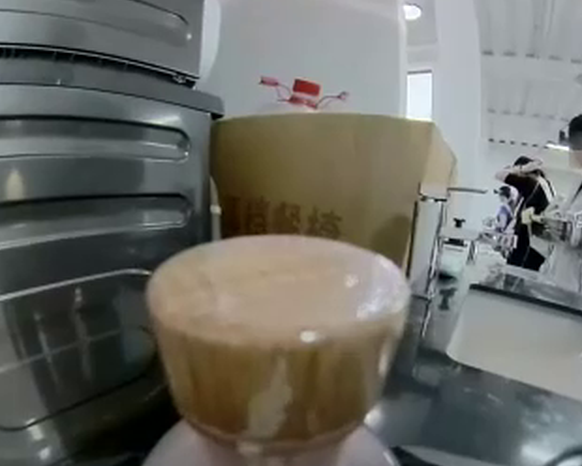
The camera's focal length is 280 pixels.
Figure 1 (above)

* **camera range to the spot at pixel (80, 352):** 28.5 centimeters
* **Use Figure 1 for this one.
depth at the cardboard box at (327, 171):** 56.4 centimeters
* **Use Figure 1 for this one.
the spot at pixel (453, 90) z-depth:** 166.6 centimeters
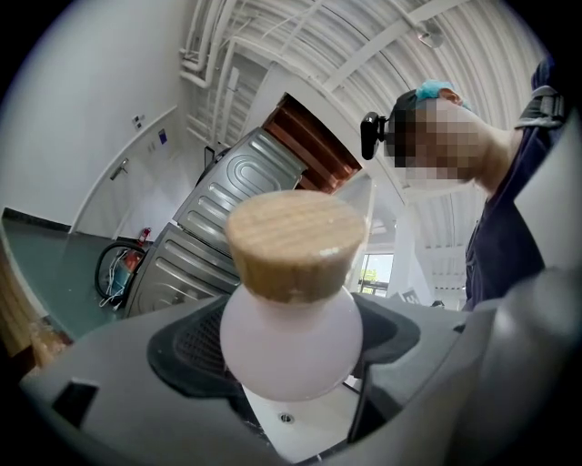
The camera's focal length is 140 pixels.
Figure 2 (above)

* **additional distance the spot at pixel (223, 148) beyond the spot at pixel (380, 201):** 27.9 centimeters
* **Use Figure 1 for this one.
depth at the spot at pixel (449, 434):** 14.6 centimeters
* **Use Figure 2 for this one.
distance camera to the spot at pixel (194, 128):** 169.9 centimeters
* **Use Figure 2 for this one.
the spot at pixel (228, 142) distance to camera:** 203.6 centimeters
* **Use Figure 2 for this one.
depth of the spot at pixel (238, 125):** 173.4 centimeters
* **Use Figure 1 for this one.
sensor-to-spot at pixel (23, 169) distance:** 24.2 centimeters
